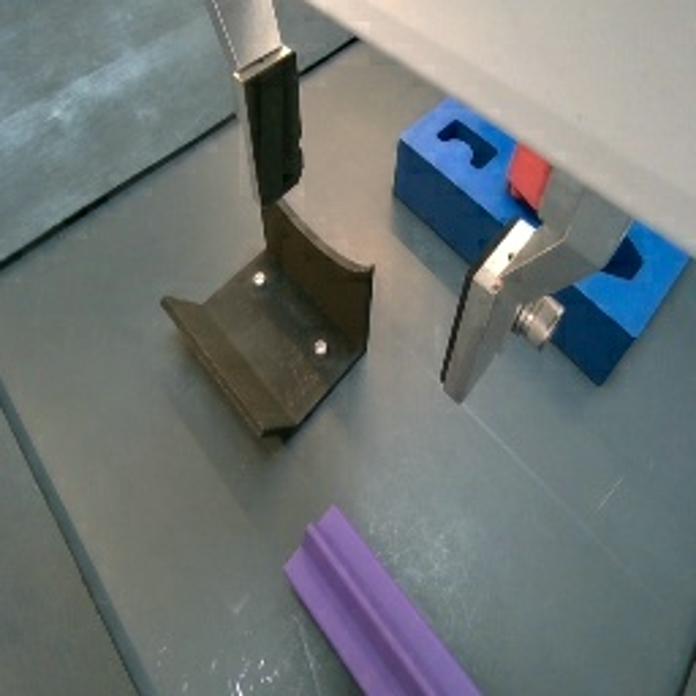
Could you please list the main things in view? Gripper fingers, black bracket, blue block, purple grooved piece, red piece
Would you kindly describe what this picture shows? A gripper's two fingers reach over a grey surface holding a black angled bracket, a blue block with cutouts and a purple grooved piece, with a bit of red showing near the blue block.
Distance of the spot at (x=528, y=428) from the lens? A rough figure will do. The camera is 32 cm from the spot at (x=528, y=428).
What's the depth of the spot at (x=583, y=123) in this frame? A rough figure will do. 6 cm, roughly.
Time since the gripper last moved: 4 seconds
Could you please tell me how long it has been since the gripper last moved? It has been 4 seconds since the gripper last moved.
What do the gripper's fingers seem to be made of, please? Metal with black pads
